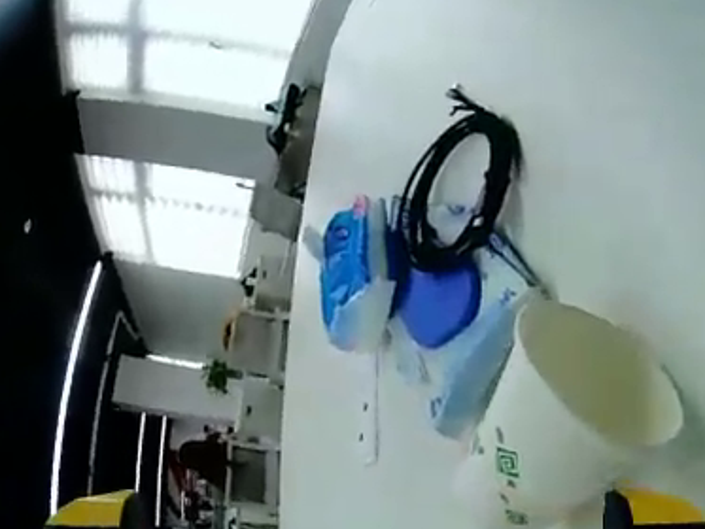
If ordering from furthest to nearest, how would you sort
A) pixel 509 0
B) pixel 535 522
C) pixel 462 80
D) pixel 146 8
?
pixel 146 8 → pixel 462 80 → pixel 509 0 → pixel 535 522

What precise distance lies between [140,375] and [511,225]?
254.69 inches

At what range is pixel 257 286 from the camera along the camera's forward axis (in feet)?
11.904

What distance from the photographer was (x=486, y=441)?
12.8 cm

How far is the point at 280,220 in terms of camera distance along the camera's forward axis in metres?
2.994

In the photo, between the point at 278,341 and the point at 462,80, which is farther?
the point at 278,341

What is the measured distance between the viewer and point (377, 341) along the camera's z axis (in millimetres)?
385

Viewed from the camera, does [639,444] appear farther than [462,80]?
No

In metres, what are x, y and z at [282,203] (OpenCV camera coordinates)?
(-0.514, -0.454, 2.875)

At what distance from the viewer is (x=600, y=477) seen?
0.297 feet

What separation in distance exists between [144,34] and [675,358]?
3.115 m

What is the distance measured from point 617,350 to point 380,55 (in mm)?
812

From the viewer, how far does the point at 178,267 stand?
5.182 m

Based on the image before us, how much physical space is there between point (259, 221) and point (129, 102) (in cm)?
157.1

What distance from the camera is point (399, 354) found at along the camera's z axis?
322 millimetres

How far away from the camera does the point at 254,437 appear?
2.892 m

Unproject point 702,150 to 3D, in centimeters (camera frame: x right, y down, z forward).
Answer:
(14.9, -5.7, 11.8)

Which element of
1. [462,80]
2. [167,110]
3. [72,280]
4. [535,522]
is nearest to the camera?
[535,522]

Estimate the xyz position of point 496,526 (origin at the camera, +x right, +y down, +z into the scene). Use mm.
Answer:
(56, 104, 126)

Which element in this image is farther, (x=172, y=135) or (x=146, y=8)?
(x=172, y=135)

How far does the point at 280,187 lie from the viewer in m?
2.858

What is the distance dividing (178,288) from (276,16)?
435.7cm

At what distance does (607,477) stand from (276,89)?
9.724 ft
